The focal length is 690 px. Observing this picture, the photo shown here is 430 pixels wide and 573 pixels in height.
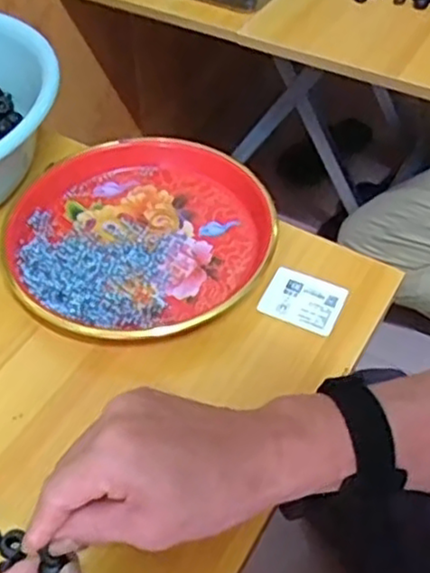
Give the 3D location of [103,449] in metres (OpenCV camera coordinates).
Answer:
(-0.054, 0.077, 0.338)

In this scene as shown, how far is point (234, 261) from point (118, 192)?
130 millimetres

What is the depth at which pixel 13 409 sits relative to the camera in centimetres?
48.6

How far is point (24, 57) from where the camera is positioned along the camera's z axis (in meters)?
0.624

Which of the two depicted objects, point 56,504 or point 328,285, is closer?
point 56,504

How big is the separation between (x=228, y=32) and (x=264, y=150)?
41.9 centimetres

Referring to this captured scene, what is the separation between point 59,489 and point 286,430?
11.9 centimetres

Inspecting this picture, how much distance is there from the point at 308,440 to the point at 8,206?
0.359 meters

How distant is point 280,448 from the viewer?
14.32 inches

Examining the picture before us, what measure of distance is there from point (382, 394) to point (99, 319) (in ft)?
0.731

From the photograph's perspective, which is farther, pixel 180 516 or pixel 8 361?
pixel 8 361

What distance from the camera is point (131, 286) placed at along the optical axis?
54.3 centimetres

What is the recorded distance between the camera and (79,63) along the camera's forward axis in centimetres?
97.8

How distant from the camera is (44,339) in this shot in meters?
0.521

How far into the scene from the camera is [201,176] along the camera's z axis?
61.6cm

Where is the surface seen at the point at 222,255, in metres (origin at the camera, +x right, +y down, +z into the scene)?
(0.006, -0.026, 0.568)

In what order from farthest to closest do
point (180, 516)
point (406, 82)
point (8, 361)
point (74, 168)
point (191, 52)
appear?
point (191, 52) > point (406, 82) > point (74, 168) > point (8, 361) > point (180, 516)

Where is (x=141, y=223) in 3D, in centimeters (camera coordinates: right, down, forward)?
(-6.3, -5.4, 58.8)

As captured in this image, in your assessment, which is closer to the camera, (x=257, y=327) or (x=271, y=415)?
(x=271, y=415)

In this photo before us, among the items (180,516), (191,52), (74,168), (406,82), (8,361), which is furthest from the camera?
(191,52)

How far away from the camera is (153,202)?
604mm

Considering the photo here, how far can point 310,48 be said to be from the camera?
0.764 meters

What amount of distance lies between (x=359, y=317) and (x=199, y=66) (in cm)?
63.6
